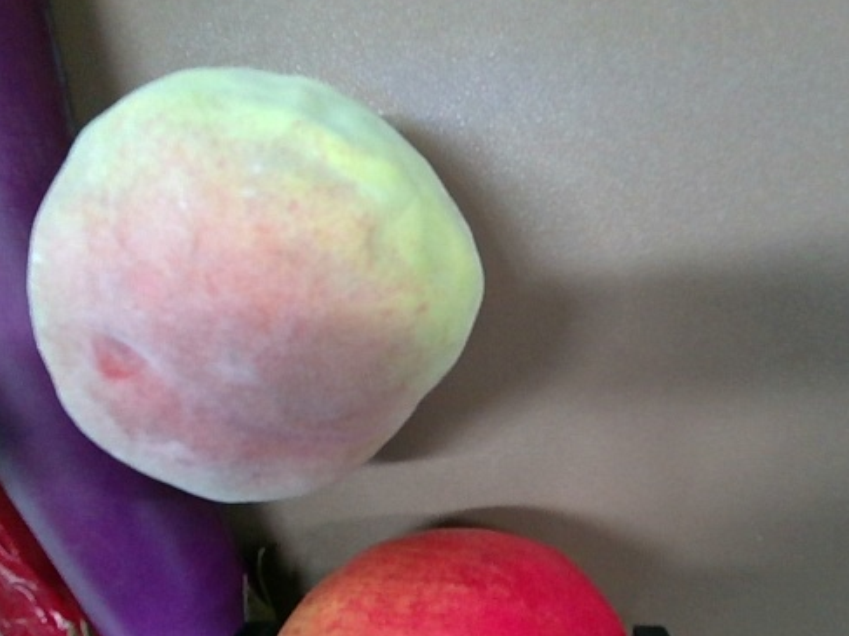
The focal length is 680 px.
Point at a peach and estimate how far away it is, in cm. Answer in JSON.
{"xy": [253, 269], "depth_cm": 9.5}
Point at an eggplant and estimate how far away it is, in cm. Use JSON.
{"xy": [145, 554], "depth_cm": 14.2}
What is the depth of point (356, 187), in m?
0.101
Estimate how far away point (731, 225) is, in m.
0.141
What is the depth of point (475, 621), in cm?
11.6
